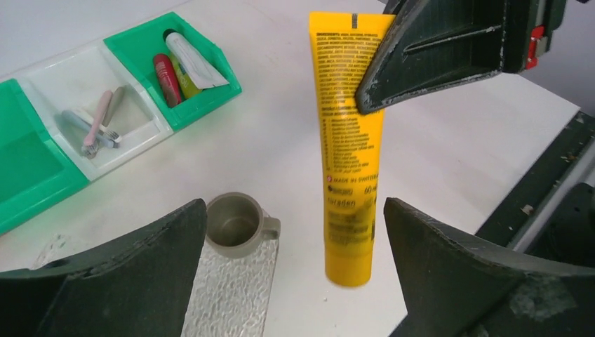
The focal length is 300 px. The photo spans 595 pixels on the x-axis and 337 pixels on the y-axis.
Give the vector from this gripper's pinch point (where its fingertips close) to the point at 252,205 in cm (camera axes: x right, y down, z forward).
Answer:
(-4.9, 2.2, 18.4)

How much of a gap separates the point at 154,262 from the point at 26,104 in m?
0.43

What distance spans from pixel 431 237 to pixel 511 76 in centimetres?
57.7

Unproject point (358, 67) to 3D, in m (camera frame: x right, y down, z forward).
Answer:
(0.030, -0.051, 0.152)

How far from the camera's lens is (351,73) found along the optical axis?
151 mm

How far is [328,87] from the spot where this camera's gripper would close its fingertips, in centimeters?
6.1

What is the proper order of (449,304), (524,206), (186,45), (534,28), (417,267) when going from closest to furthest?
(449,304) < (417,267) < (534,28) < (524,206) < (186,45)

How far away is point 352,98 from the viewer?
15.4 cm

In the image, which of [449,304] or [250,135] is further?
[250,135]

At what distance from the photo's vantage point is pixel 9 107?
0.41 m

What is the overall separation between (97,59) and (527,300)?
56.6 centimetres

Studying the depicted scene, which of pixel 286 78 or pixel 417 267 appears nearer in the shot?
pixel 417 267

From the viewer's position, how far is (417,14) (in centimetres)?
14.4

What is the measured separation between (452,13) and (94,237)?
428 millimetres

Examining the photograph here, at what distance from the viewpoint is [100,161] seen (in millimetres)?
379

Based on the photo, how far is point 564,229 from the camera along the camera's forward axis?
35.1 cm

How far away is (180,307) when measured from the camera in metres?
0.12

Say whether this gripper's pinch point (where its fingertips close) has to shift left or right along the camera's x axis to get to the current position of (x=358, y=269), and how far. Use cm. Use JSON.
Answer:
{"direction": "right", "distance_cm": 3.6}

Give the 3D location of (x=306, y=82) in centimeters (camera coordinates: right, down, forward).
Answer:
(1.2, -15.0, 51.9)

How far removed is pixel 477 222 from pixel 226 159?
0.34m

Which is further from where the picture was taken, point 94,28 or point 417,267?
point 94,28

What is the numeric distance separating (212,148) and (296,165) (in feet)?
0.41

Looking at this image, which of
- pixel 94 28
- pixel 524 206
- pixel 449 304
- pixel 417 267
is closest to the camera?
pixel 449 304

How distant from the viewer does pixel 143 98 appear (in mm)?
399

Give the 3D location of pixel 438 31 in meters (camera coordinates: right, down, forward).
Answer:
(0.072, -0.071, 0.154)

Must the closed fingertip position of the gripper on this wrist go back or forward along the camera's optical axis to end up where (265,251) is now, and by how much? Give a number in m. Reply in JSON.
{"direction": "forward", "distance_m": 0.209}

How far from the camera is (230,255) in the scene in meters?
0.33
